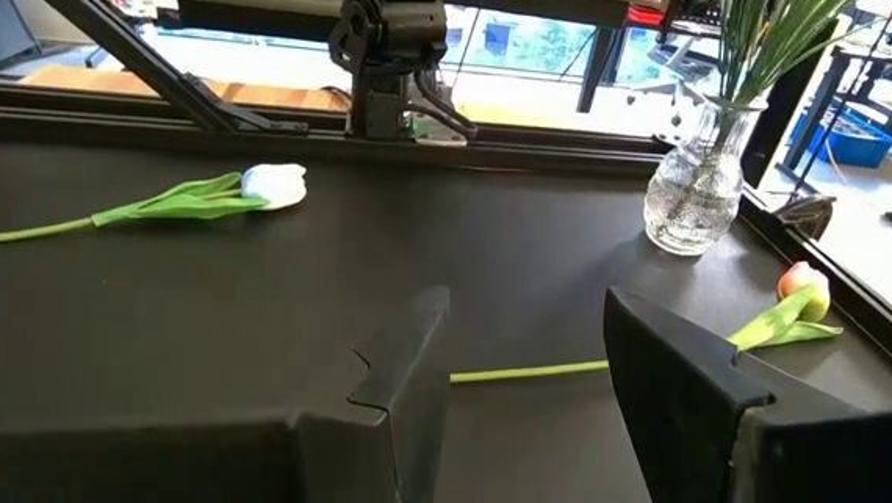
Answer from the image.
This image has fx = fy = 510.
Does the end effector need a leftward or rightward shift to align with the stem near (16, 235)?
left
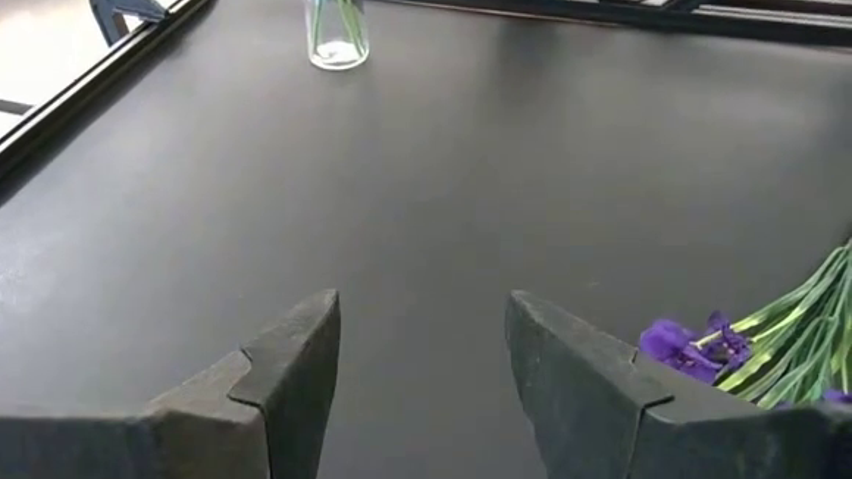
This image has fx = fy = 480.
Does the end effector need a leftward or rightward shift to align with the purple flower near (667, 338)?
right
